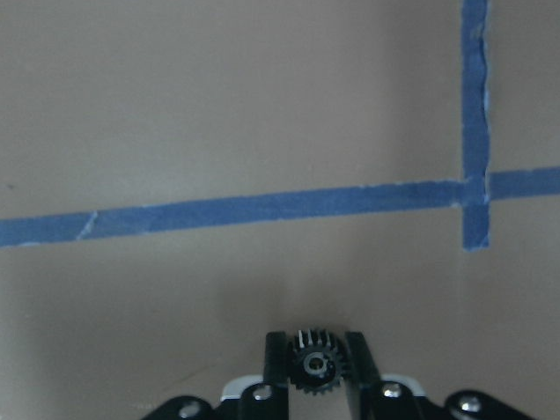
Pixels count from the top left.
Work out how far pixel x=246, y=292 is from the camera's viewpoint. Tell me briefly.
Estimated at 153 millimeters.
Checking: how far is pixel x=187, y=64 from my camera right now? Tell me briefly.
138 millimeters.
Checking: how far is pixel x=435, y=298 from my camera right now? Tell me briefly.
Approximately 154 millimeters.
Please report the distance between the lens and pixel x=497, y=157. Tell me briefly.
The depth is 145 millimeters.
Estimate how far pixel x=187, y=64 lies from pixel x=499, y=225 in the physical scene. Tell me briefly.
~125 millimeters
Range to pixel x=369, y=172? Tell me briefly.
Estimated at 145 millimeters.
